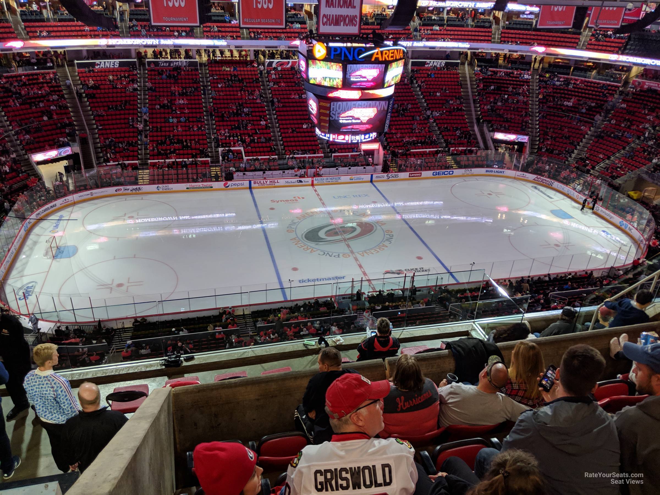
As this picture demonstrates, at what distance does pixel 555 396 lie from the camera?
9.34 ft

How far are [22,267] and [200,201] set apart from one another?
27.2ft

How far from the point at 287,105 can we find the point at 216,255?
16072 millimetres

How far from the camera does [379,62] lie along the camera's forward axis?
15.7 metres

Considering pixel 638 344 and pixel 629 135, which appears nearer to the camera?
pixel 638 344

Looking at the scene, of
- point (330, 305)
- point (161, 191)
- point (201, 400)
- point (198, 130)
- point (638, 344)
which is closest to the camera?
point (638, 344)

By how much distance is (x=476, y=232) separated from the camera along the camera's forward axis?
63.1ft

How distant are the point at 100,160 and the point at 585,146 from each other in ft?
92.7

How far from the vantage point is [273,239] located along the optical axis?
18078mm

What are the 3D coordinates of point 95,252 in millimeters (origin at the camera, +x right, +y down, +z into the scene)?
(-8652, 168, 16594)

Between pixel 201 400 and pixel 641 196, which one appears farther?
pixel 641 196

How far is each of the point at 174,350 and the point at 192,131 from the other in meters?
20.0

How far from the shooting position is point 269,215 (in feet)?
67.3

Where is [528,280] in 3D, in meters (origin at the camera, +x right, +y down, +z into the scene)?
(6.50, 1.10, 14.72)

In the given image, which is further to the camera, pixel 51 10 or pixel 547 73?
pixel 547 73

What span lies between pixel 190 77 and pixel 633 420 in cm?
3183

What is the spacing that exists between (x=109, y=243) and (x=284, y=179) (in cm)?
984

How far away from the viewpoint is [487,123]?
30.3 meters

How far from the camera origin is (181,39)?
27.5 m

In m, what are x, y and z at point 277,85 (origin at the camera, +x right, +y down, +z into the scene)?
(-3.57, -11.04, 30.64)

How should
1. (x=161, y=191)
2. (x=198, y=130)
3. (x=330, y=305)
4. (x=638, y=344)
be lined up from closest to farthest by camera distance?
(x=638, y=344)
(x=330, y=305)
(x=161, y=191)
(x=198, y=130)

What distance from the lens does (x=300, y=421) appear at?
146 inches

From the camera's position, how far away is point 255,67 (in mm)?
31531
